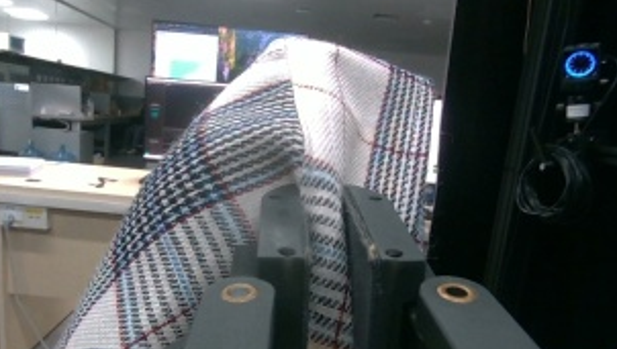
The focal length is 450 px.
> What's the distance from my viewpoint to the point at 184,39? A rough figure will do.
Approximately 183 in.
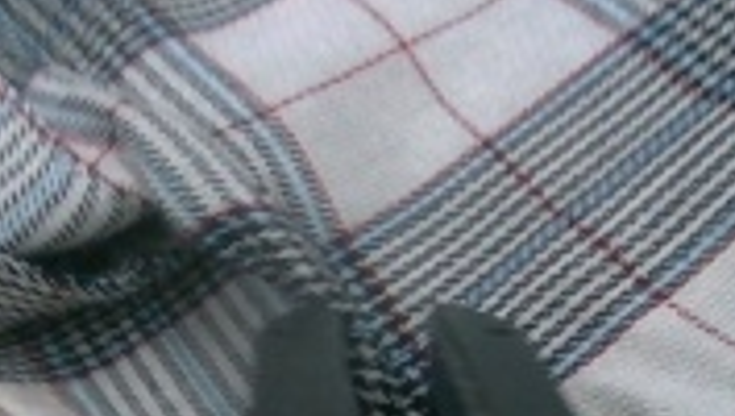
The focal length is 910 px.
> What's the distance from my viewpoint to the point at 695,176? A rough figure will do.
Approximately 5 in.
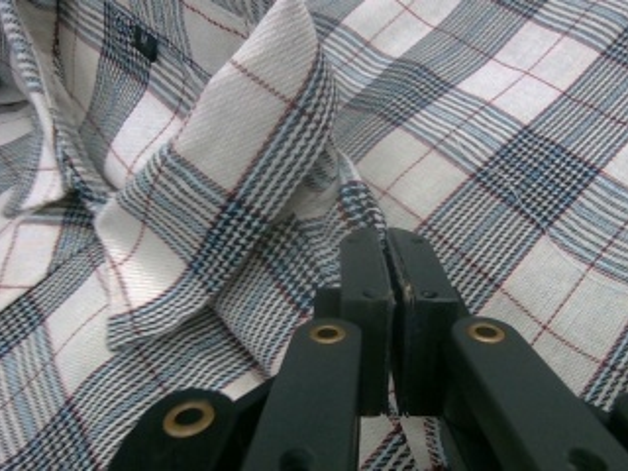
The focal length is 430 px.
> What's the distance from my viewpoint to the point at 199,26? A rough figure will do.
Approximately 8 in.
